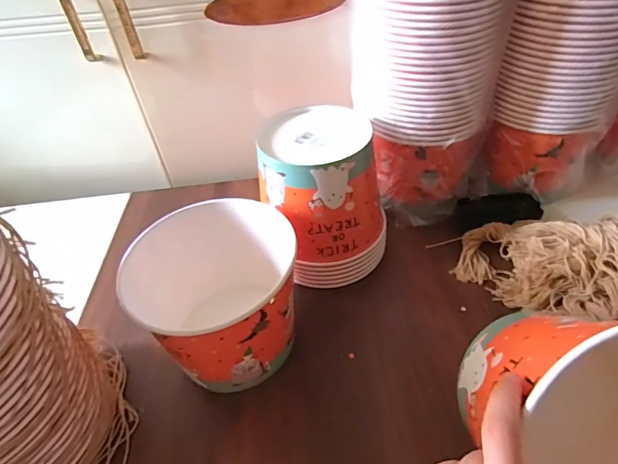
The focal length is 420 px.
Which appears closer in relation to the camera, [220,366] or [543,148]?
[220,366]

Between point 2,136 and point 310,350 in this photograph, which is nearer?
point 310,350

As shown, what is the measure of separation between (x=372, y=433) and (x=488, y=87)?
15.84 inches

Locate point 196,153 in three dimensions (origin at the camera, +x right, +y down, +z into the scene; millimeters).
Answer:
(-205, -146, 780)

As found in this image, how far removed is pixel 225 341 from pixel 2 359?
15.4 cm

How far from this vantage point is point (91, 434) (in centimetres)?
40.5

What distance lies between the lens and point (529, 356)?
0.256 metres

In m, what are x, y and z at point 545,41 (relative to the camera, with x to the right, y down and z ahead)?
(0.262, -0.210, 0.439)

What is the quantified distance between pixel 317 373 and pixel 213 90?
54.3 centimetres

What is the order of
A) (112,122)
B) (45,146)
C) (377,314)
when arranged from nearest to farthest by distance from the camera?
(377,314) < (45,146) < (112,122)

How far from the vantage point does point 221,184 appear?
732mm

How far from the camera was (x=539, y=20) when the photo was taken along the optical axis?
1.407ft

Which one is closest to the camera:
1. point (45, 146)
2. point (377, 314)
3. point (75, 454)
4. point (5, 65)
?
point (75, 454)

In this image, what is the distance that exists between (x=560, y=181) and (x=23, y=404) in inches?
25.48

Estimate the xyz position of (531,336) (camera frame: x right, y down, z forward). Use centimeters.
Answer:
(14.9, 7.0, 27.4)

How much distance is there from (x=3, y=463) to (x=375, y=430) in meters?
0.299

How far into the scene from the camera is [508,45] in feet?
1.526

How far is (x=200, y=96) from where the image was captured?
747 mm

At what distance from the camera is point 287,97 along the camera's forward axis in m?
0.827

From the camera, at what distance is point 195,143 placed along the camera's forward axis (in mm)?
771

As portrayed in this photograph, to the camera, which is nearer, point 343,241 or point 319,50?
point 343,241

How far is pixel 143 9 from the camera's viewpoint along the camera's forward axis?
572 mm

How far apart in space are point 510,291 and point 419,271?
109 millimetres
